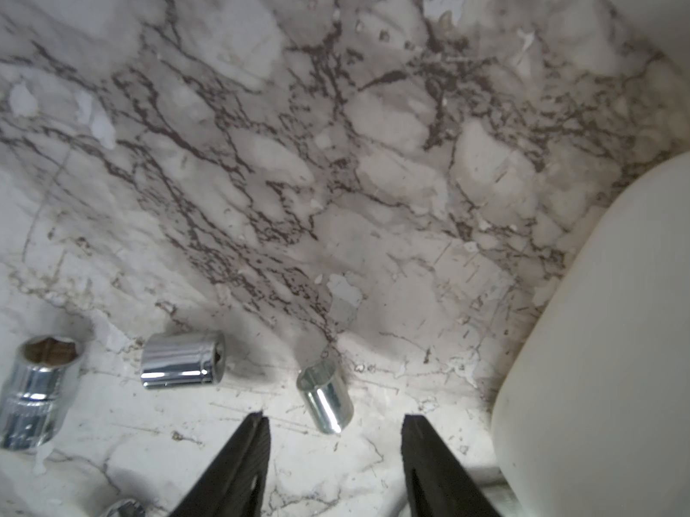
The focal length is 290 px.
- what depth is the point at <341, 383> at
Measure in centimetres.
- about 11 cm
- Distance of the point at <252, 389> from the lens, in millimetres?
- about 108 mm
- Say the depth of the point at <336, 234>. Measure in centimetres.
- about 10 cm
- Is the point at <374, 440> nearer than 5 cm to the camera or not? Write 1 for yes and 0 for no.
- 0
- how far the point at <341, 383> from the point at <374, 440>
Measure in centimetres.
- about 4 cm
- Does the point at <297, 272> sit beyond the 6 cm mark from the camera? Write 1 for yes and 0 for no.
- 1
